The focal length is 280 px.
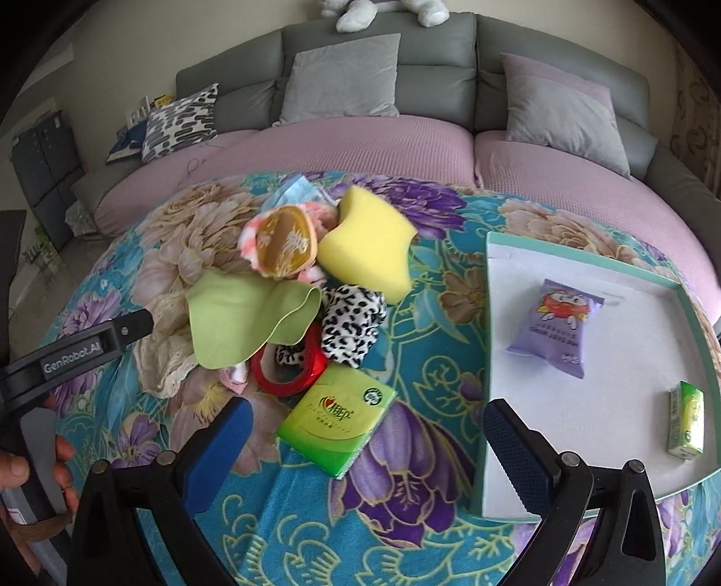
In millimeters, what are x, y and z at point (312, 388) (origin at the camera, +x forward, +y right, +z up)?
(164, -32, -43)

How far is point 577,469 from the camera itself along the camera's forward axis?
5.4 cm

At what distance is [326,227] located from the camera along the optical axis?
0.216 meters

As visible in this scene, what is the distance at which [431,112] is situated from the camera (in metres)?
0.699

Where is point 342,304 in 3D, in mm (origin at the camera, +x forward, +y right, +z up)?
(159, -13, 8)

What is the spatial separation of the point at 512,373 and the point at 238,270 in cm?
26.8

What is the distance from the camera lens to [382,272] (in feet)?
0.637

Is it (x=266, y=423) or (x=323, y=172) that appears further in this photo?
(x=323, y=172)

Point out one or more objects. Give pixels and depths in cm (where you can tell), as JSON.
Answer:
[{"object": "white tray", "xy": [518, 361], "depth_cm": 18.0}, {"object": "purple snack bag", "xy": [557, 327], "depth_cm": 16.5}, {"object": "orange round packet", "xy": [284, 246], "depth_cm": 17.8}, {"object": "leopard scrunchie", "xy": [352, 322], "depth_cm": 15.7}, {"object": "red ring", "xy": [289, 368]}, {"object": "yellow sponge", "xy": [370, 241], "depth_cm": 19.8}]

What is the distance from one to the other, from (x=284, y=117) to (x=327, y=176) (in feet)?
1.830

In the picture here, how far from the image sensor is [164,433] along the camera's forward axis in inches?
6.33

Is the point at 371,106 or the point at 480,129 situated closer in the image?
the point at 371,106

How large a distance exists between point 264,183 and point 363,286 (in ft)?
1.067

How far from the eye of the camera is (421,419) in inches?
6.56

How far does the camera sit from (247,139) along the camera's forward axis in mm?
663

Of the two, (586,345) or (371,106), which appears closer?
(586,345)

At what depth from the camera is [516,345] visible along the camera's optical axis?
0.586 ft

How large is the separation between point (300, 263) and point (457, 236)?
177mm
